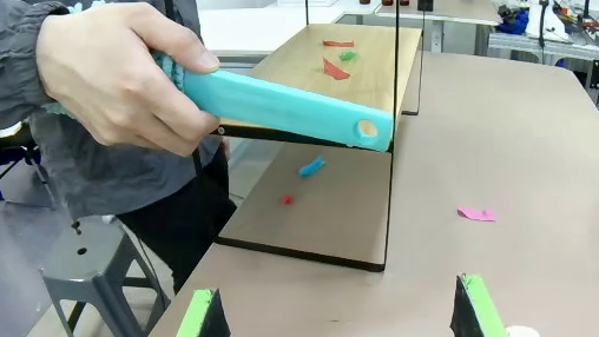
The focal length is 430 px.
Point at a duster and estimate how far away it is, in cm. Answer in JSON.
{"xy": [283, 111], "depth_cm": 26.1}
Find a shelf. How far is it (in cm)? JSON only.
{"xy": [376, 81], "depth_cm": 47.5}
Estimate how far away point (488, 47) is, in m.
1.863
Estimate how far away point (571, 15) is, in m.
2.178
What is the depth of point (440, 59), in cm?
103.1
